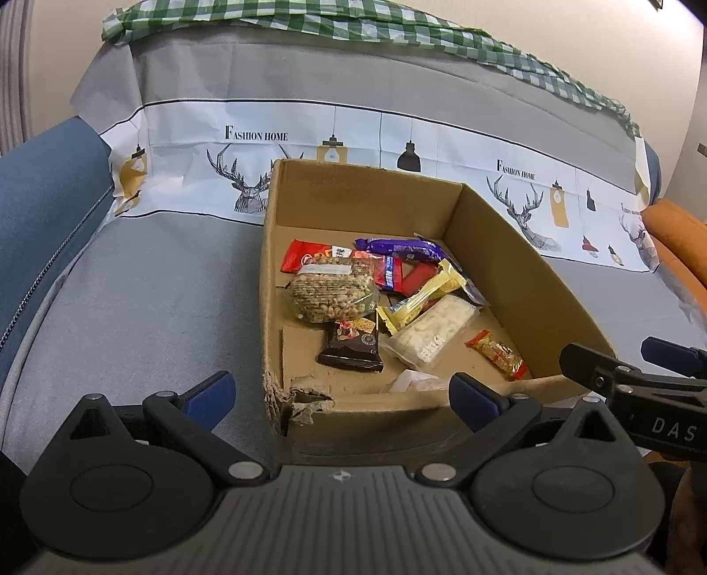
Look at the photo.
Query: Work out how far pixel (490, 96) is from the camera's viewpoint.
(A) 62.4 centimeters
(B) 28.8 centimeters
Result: (A) 62.4 centimeters
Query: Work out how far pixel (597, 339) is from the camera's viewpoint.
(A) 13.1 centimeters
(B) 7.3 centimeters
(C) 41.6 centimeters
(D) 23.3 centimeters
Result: (D) 23.3 centimeters
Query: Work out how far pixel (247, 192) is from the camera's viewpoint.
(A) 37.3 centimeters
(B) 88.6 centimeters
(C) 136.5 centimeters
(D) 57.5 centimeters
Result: (D) 57.5 centimeters
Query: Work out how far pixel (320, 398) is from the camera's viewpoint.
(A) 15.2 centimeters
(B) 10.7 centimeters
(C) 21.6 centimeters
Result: (A) 15.2 centimeters
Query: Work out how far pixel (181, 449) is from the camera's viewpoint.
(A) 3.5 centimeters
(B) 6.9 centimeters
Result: (B) 6.9 centimeters
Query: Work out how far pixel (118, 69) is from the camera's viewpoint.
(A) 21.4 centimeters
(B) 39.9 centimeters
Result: (B) 39.9 centimeters
